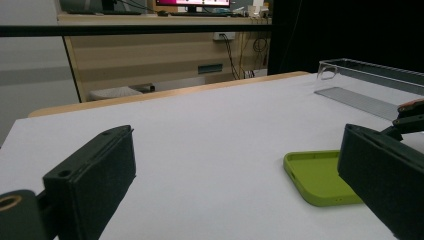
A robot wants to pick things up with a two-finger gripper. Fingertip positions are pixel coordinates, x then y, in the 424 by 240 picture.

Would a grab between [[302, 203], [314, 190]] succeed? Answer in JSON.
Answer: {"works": true}

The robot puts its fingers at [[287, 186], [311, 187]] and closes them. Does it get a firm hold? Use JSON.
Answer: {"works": true}

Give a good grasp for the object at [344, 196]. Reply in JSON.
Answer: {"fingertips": [[275, 158], [300, 167]]}

